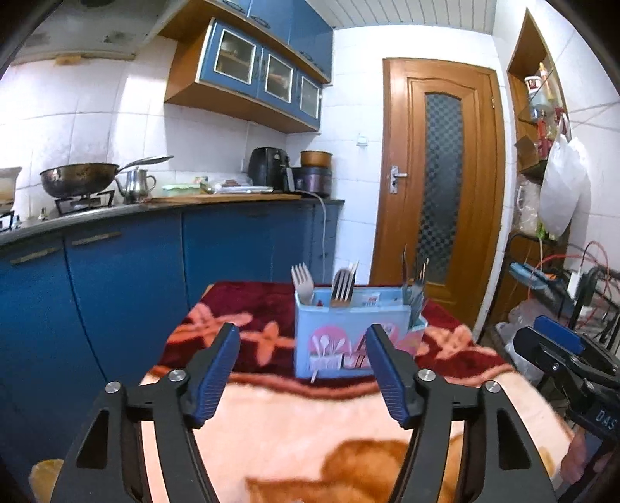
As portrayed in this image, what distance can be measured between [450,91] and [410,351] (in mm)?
1666

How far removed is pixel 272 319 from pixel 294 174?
4.253 ft

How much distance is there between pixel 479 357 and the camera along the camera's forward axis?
318mm

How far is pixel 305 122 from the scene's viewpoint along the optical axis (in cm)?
143.3

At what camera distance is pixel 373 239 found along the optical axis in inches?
64.41

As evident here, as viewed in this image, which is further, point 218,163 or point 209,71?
point 218,163

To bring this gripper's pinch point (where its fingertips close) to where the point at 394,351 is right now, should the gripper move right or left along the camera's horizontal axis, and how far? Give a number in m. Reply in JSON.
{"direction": "right", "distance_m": 0.038}

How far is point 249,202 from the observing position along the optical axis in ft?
2.972

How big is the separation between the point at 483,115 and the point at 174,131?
1854 mm

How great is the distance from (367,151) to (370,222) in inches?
20.17

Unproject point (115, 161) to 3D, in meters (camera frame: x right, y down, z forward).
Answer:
(-0.848, -0.465, 0.744)

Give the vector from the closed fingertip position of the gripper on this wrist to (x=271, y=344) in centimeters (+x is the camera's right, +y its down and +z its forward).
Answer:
(-5.3, 9.2, 23.2)

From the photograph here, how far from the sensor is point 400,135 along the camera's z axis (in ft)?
4.197

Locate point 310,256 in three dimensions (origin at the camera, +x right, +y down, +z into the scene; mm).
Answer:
(35, -49, 1455)

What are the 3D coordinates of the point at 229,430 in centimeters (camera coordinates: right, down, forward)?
(-8.0, 17.8, 20.2)

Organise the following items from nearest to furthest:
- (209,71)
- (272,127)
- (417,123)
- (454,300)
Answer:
(209,71), (417,123), (454,300), (272,127)

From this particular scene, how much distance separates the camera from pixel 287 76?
1.141 metres

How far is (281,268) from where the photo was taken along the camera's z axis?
1203 millimetres

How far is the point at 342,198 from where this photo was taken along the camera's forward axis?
167.7 cm

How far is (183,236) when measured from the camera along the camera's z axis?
0.683 m

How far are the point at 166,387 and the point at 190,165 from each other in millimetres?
1329

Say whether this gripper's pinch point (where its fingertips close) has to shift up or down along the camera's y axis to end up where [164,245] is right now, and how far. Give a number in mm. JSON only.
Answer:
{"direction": "up", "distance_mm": 92}

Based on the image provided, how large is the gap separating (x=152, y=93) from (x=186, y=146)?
37.6cm

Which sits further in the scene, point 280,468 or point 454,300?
point 454,300

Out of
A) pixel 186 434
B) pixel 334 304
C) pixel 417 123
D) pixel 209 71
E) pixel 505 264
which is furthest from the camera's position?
pixel 417 123

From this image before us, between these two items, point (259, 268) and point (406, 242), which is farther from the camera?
point (406, 242)

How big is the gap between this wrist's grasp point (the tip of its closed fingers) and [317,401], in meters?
0.181
